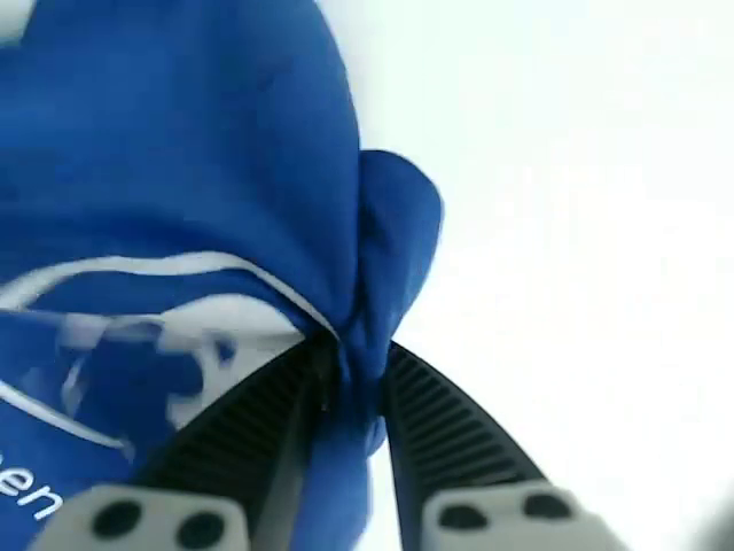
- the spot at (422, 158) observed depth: 20.1 centimetres
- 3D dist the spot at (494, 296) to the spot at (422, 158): 6.1 centimetres
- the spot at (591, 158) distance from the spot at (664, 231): 4.2 centimetres
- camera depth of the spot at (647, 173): 20.5 centimetres
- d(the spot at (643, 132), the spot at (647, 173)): 1.6 centimetres
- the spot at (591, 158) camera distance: 20.4 centimetres
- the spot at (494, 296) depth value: 20.6 centimetres
